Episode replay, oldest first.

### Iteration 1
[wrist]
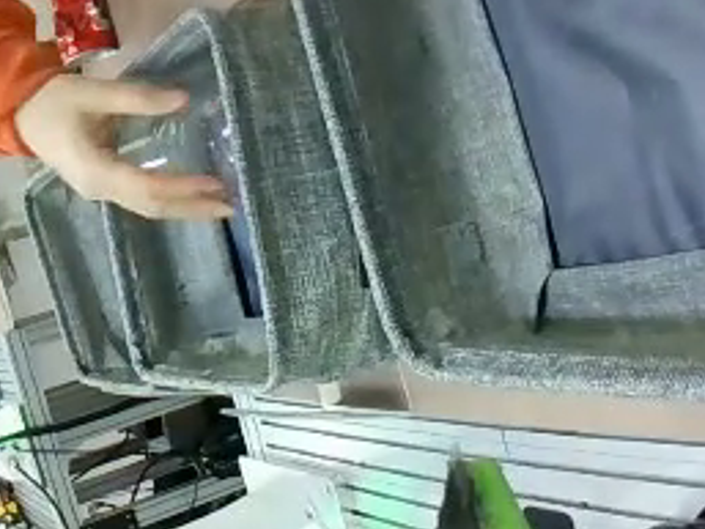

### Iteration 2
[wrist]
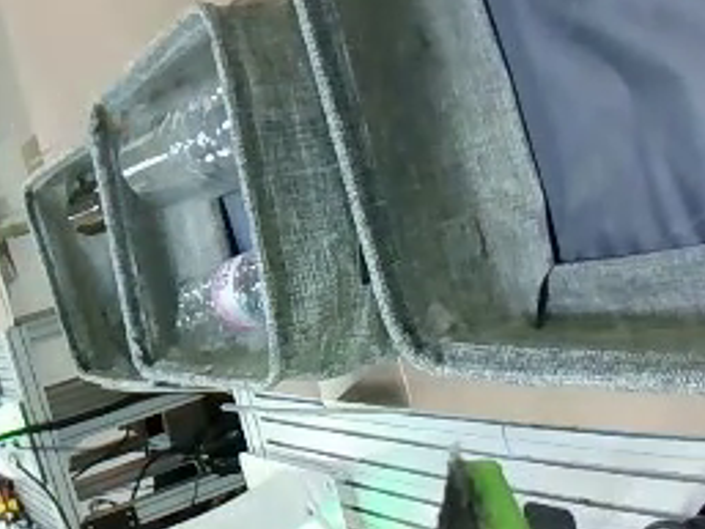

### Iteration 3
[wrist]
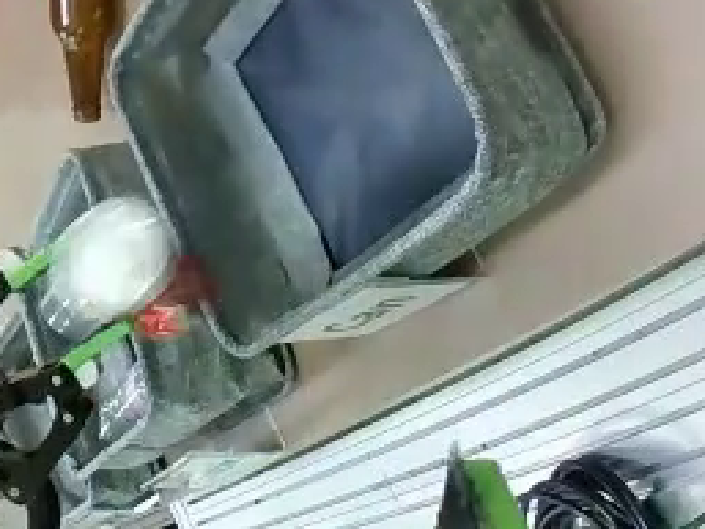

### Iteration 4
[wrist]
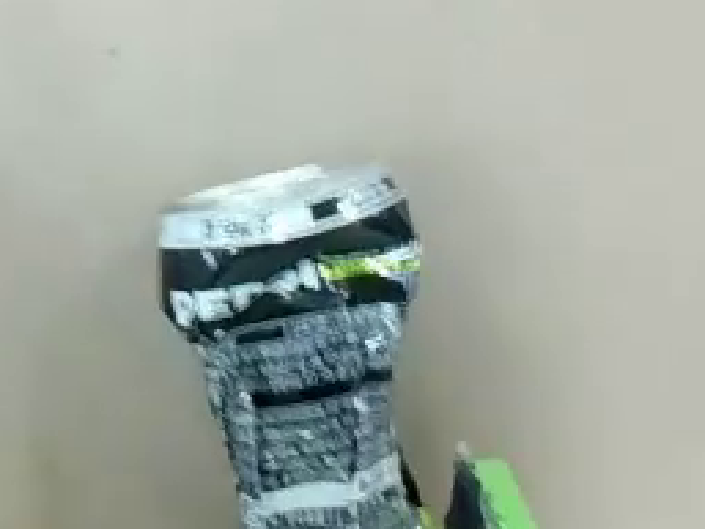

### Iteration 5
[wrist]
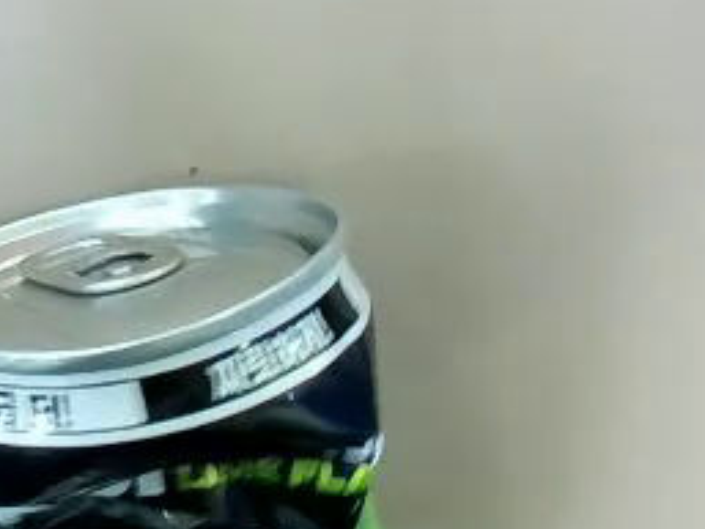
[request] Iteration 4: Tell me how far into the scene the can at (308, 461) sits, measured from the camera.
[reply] about 0.215 m
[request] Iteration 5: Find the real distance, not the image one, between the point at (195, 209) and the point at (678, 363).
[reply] about 0.100 m
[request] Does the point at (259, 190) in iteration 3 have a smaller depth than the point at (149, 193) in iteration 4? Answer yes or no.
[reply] no
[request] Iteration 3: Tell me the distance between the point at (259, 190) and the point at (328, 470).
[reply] about 0.413 m
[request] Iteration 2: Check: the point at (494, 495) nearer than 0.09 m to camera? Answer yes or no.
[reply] no
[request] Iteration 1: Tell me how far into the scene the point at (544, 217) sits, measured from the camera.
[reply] about 0.476 m
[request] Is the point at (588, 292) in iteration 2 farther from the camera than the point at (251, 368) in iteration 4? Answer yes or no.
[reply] yes
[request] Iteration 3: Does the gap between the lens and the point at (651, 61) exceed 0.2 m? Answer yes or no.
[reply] yes
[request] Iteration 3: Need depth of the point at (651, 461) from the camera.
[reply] about 0.665 m
